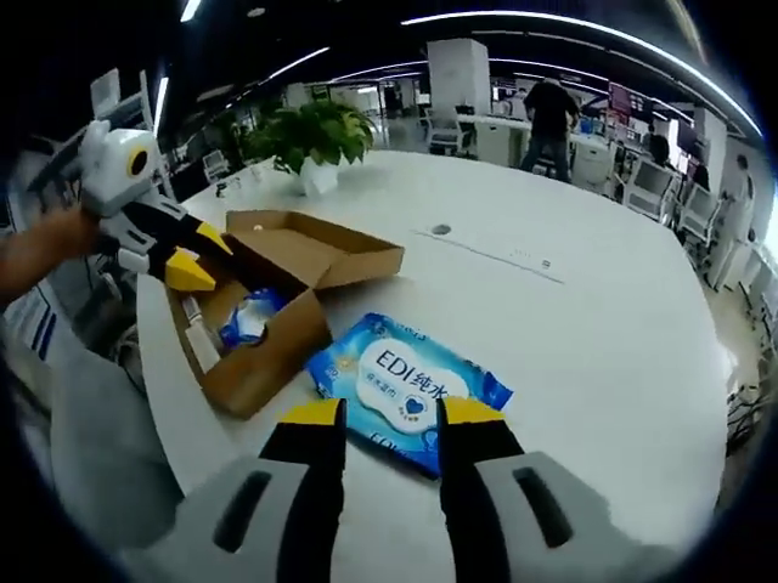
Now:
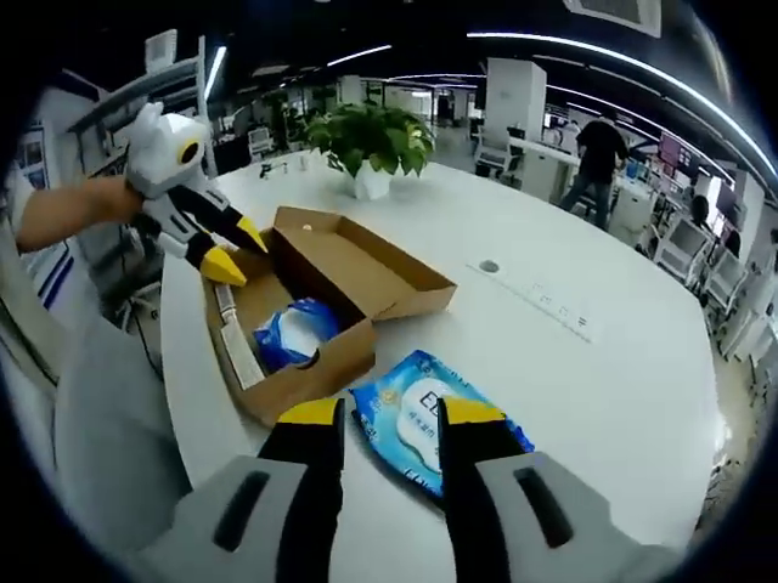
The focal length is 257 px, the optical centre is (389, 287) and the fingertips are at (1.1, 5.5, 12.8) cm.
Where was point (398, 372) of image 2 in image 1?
[350, 337]
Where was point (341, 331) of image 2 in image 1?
[285, 304]
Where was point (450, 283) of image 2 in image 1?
[394, 246]
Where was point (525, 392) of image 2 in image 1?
[492, 339]
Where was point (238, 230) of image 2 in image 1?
[199, 236]
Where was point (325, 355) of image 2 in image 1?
[273, 329]
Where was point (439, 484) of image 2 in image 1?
[410, 447]
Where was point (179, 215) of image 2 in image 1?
[136, 229]
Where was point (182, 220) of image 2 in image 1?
[140, 233]
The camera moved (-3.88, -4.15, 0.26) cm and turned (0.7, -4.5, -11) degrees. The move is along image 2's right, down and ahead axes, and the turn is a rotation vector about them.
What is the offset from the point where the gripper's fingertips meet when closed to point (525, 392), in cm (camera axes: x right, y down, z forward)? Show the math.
Match in image 1: (492, 339)
Lens distortion: too large to triangulate
Depth by eye ~ 27.2 cm
Right of the camera ~ 17.2 cm
Down from the camera ~ 13.4 cm
From the fingertips = (right, down, depth) - fingertips = (17.2, 13.4, 27.2) - (1.1, 5.5, 12.8) = (16.1, 7.9, 14.4) cm
Between the fingers? no
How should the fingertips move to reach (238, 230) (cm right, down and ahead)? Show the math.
Match in image 1: (199, 236)
Lens distortion: too large to triangulate
Depth by eye ~ 22.8 cm
Right of the camera ~ -15.6 cm
Down from the camera ~ -5.9 cm
From the fingertips = (right, down, depth) - fingertips = (-15.6, -5.9, 22.8) - (1.1, 5.5, 12.8) = (-16.7, -11.4, 10.0) cm
Between the fingers? no
